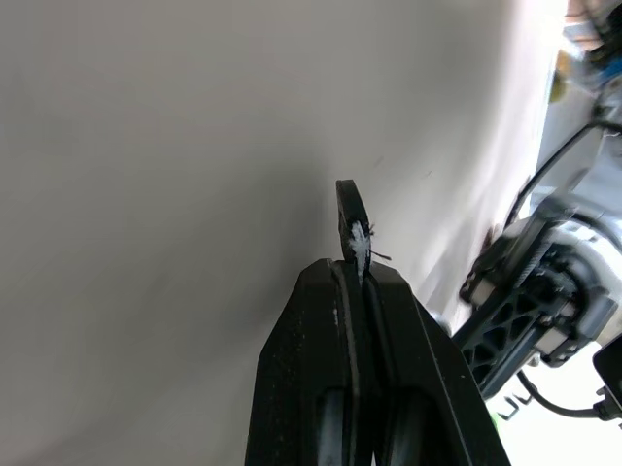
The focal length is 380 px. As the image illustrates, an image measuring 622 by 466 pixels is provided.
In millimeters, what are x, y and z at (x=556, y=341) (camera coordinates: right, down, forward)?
(111, 48, 170)

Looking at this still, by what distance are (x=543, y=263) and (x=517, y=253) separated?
1.3 cm

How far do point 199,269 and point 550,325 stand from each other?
16.4 cm

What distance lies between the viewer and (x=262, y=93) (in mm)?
82

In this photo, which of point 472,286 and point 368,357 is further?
point 472,286

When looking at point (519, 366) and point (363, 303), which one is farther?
point (519, 366)

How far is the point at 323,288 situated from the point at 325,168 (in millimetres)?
42

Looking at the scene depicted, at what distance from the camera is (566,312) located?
0.553ft

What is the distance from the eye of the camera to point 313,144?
98mm

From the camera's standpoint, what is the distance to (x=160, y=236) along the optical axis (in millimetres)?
70

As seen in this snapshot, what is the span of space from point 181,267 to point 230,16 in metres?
0.050

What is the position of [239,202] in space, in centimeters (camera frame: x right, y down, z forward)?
(-1.6, -0.7, 8.2)

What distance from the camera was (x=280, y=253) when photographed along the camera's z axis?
0.314 ft

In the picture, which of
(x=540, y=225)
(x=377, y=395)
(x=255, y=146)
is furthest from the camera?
(x=540, y=225)

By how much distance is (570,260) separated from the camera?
17.2 centimetres

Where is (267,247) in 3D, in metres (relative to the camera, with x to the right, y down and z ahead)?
(-0.011, 0.003, 0.092)

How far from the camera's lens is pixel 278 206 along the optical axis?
0.305 ft

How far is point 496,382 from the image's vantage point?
17.5cm

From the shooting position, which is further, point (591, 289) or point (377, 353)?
point (591, 289)

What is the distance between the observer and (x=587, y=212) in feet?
0.641

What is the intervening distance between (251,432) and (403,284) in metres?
0.038

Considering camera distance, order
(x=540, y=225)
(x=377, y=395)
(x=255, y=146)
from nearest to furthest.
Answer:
(x=377, y=395) < (x=255, y=146) < (x=540, y=225)
